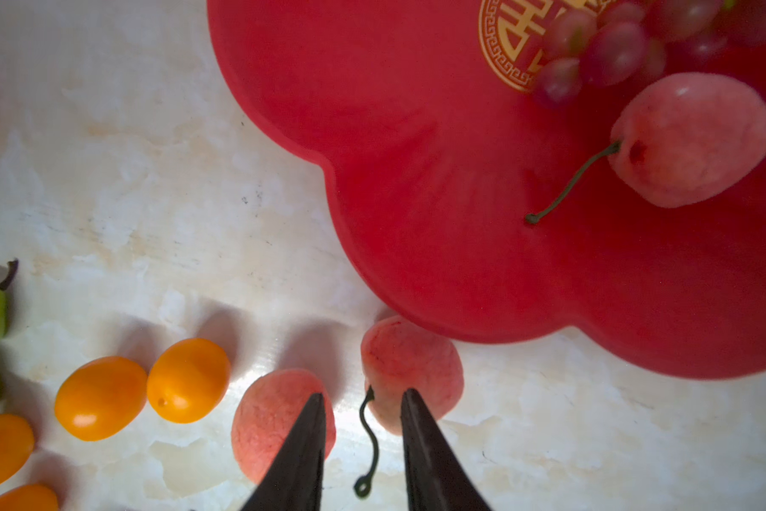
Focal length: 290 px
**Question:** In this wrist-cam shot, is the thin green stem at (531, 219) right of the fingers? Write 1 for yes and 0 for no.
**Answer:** 1

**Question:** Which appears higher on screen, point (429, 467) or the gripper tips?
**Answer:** the gripper tips

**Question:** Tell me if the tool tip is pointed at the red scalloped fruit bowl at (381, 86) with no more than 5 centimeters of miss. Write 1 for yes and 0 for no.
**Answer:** 0

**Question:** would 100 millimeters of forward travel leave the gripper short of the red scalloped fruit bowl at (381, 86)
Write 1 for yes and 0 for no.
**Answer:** 0

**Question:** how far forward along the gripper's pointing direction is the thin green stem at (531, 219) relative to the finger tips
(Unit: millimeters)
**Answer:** 44

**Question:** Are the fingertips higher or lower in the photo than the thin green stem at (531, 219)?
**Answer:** lower

